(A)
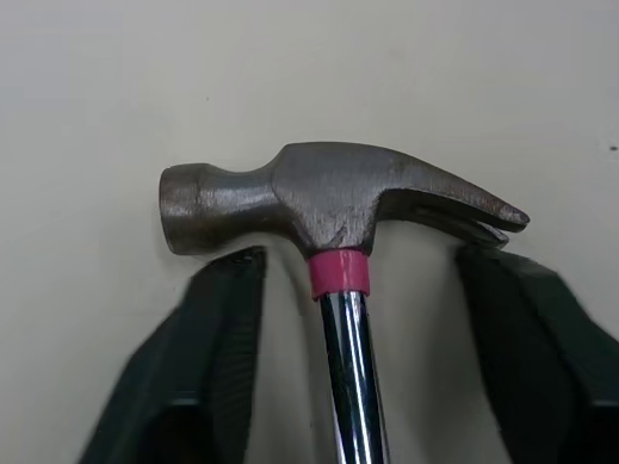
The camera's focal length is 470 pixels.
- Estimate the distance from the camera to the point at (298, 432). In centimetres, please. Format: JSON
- {"answer_cm": 10}
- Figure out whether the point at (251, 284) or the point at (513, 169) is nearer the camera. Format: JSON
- {"answer": "point at (251, 284)"}
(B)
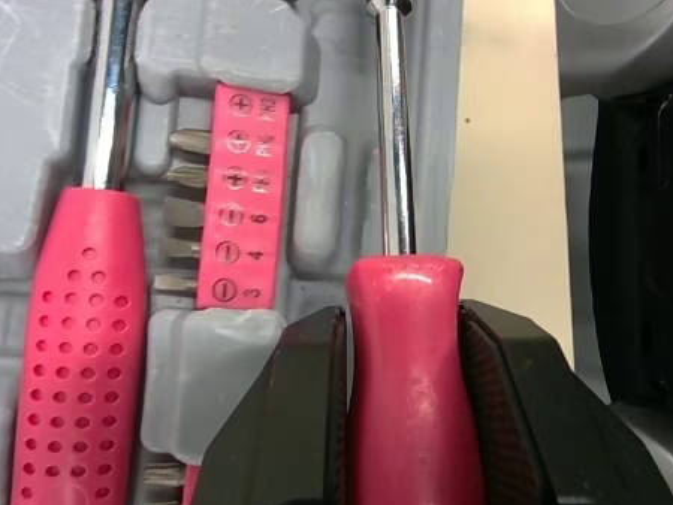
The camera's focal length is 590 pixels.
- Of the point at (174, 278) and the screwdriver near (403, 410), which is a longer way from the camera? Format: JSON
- {"answer": "point at (174, 278)"}
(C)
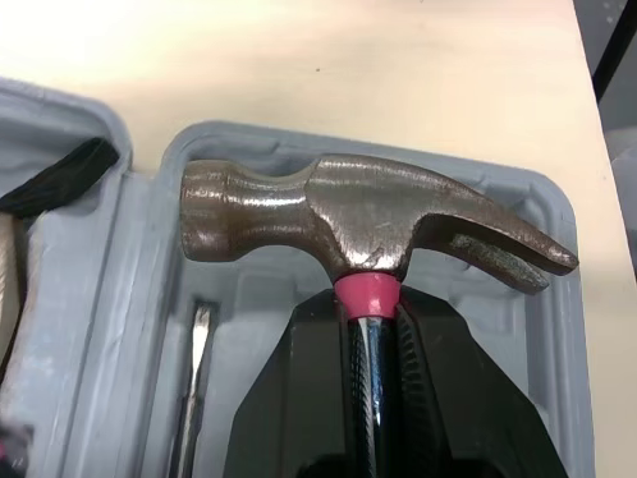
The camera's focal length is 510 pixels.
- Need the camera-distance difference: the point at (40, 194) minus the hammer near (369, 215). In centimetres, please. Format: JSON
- {"answer_cm": 4}
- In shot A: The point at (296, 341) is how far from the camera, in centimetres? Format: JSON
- {"answer_cm": 10}
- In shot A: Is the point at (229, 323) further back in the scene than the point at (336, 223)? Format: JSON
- {"answer": false}
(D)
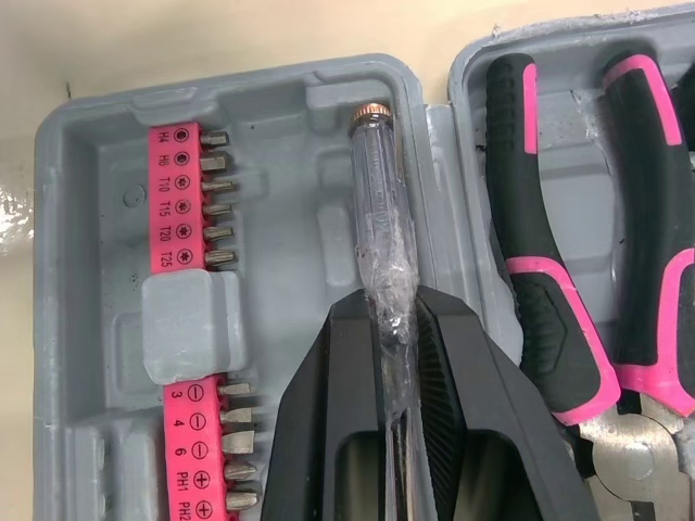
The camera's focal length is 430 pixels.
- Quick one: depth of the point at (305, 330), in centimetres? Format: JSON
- {"answer_cm": 13}
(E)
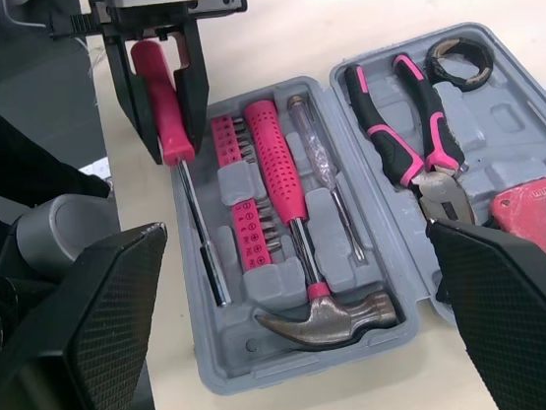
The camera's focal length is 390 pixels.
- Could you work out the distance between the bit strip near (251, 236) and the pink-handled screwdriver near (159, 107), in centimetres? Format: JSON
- {"answer_cm": 9}
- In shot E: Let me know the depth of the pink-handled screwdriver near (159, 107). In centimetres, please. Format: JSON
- {"answer_cm": 22}
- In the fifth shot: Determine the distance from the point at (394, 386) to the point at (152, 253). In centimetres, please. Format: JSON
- {"answer_cm": 17}
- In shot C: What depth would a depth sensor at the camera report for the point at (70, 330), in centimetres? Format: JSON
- {"answer_cm": 13}
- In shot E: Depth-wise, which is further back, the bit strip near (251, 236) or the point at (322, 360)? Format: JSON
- {"answer": "bit strip near (251, 236)"}
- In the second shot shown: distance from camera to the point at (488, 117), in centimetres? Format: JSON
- {"answer_cm": 15}
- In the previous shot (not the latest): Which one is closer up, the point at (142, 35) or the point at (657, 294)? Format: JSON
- {"answer": "point at (657, 294)"}
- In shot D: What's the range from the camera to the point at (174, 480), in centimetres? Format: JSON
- {"answer_cm": 12}
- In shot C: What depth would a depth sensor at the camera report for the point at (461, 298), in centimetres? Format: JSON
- {"answer_cm": 14}
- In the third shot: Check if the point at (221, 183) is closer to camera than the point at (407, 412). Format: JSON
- {"answer": false}
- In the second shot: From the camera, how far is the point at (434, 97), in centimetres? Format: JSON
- {"answer_cm": 13}
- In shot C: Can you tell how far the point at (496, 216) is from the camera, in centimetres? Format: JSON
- {"answer_cm": 10}
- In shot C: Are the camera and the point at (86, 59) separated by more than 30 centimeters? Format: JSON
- {"answer": false}
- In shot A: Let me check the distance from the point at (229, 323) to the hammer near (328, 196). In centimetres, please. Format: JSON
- {"answer_cm": 4}
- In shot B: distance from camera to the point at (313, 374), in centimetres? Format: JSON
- {"answer_cm": 7}
